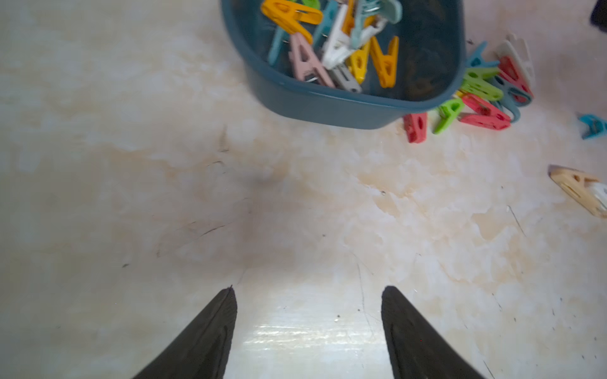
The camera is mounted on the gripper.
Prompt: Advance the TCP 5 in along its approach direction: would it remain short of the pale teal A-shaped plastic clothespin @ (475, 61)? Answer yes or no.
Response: yes

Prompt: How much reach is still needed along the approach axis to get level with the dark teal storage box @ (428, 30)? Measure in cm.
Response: 15.1 cm

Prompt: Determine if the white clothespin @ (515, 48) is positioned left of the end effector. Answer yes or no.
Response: no

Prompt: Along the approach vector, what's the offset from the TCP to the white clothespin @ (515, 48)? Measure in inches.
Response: 9.1 in

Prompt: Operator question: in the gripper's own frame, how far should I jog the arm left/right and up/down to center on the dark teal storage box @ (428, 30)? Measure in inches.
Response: 4.1 in right, 4.5 in up

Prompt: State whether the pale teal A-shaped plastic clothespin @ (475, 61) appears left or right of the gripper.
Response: right

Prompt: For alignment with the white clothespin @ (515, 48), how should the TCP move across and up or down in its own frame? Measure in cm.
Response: 25.1 cm right, 10.9 cm up

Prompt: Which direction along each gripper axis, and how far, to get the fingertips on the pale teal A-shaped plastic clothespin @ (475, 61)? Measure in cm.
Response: 19.0 cm right, 9.6 cm up, 20.5 cm forward

